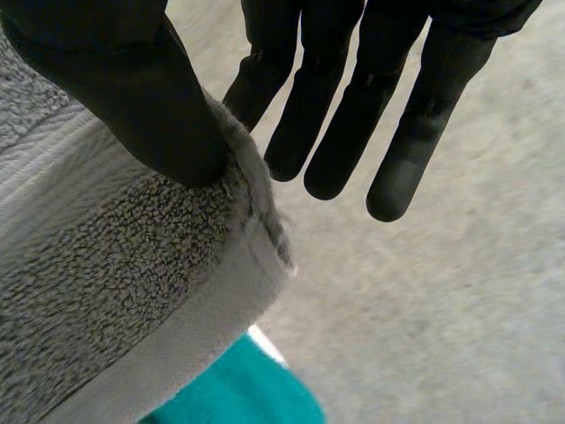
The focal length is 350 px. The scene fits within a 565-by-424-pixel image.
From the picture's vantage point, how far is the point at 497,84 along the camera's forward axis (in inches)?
21.66

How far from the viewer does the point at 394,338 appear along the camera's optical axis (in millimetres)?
681

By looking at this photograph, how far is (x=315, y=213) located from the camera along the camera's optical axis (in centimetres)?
66.2

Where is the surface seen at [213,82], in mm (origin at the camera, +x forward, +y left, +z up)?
(642, 122, 234)

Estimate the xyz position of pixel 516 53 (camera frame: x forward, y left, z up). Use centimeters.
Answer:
(53.4, -36.7, 24.2)

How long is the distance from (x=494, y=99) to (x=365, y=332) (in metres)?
0.478

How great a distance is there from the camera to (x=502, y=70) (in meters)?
0.544

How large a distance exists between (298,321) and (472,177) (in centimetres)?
42.8

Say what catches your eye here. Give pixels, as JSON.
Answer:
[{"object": "teal cloth", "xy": [238, 389]}]

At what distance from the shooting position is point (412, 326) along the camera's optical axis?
2.189ft

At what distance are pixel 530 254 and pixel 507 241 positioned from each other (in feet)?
0.142

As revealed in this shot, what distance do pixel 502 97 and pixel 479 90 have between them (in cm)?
3.6

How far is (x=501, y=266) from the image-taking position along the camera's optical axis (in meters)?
0.606

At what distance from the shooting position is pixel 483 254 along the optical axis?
0.609 m

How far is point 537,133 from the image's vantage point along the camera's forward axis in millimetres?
551
